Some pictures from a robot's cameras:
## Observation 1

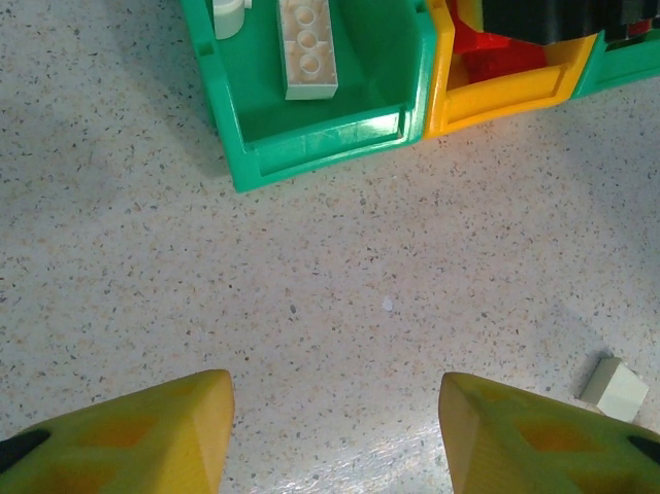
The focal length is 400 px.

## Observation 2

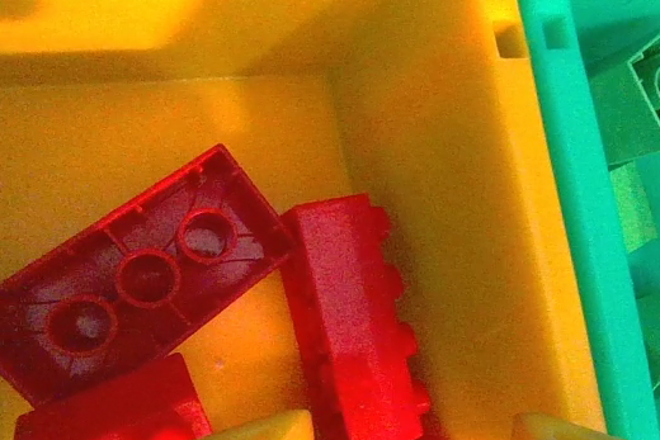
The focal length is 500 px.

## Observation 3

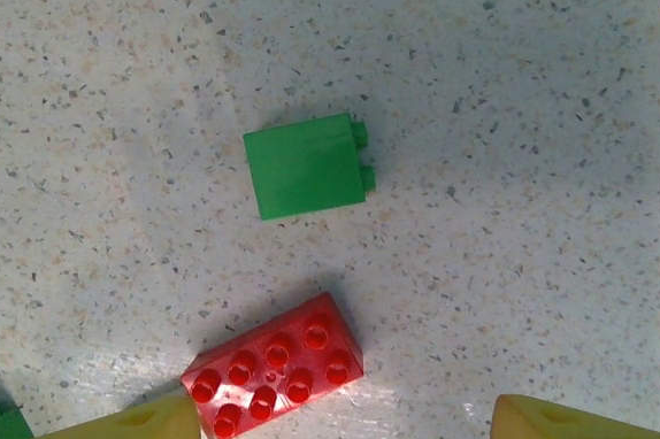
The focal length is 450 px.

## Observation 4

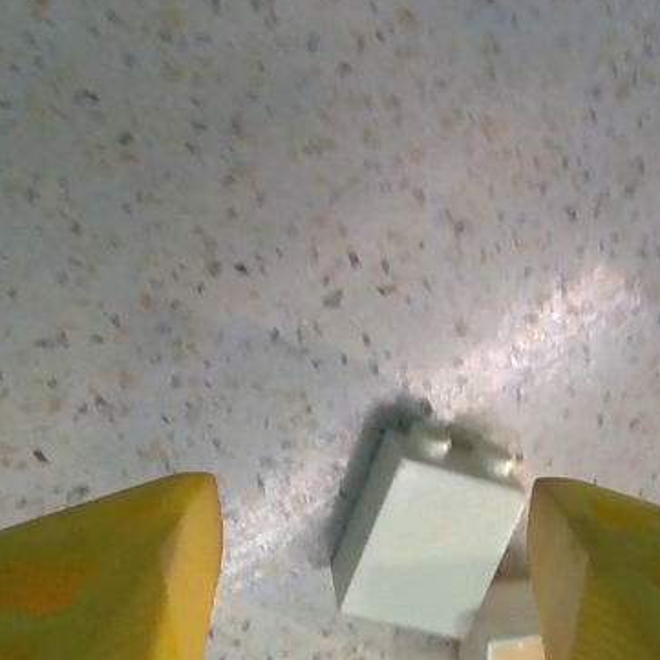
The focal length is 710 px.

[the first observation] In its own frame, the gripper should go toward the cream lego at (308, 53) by 1.9 cm to the left and 6.7 cm up.
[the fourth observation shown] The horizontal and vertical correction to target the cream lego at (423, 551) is 1.1 cm to the right and 5.6 cm down.
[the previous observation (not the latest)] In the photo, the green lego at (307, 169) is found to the left of the gripper.
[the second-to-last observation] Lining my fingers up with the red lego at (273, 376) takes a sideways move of 2.6 cm to the left.
